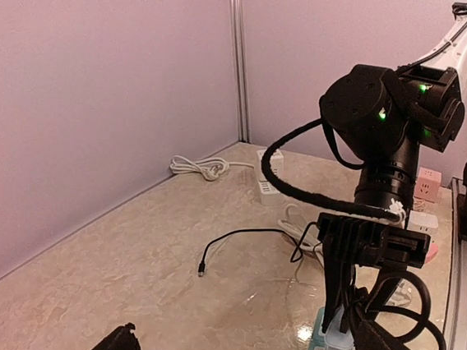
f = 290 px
Were the photo reflected across its horizontal midline, where would the pale blue plug at (337, 348) end up, right or left? -> right
Which border of the image, right or left, is farther from the pale blue plug at (337, 348)? -> left
